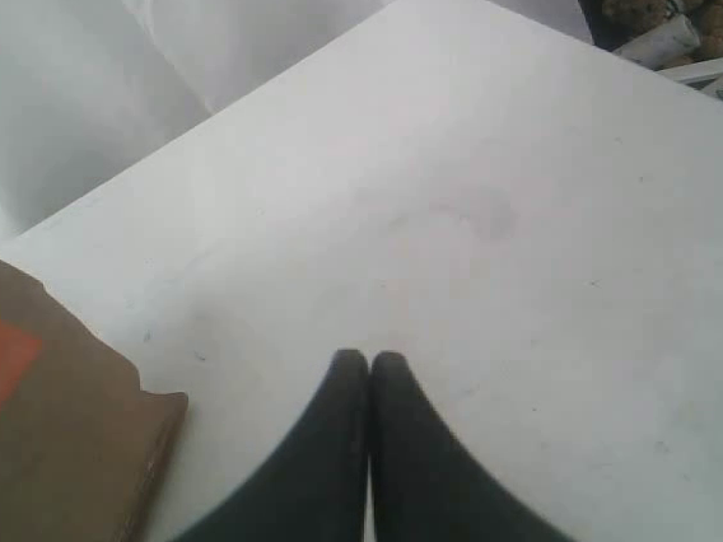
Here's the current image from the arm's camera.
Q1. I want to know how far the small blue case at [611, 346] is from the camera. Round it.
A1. There isn't a small blue case in this view.

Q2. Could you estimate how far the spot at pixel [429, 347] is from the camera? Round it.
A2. That's 33 centimetres.

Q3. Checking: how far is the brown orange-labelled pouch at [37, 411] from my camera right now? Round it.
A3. I'd say 30 centimetres.

